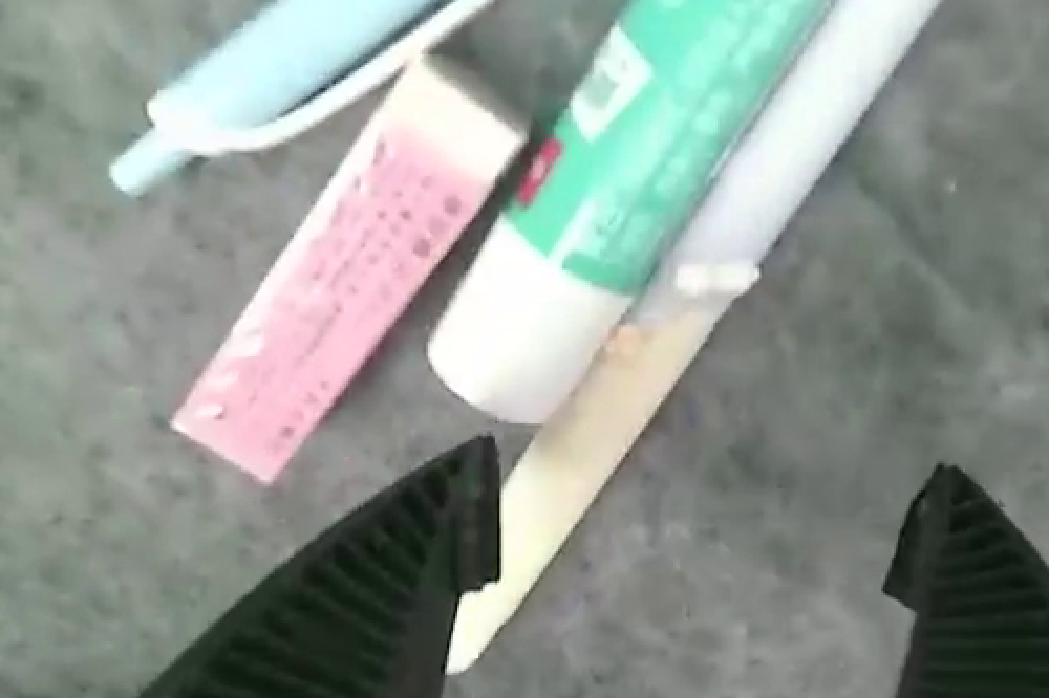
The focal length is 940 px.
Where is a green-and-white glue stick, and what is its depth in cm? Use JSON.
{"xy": [657, 114], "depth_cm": 11.0}
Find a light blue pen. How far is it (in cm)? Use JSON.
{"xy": [355, 19], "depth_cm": 11.8}
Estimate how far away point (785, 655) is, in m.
0.160
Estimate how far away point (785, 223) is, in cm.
13.0
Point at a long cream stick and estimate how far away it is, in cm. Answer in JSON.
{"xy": [878, 9], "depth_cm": 11.1}
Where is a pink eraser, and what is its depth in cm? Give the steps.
Position in the image: (343, 292)
Edges: (229, 460), (469, 98)
Apparent size = √((469 − 229)² + (460 − 98)²) = 434 px
Real size ≈ 5.9 cm
Depth = focal length × real size / apparent size = 940 × 5.9 / 434 = 12.8 cm
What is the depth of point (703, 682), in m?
0.162
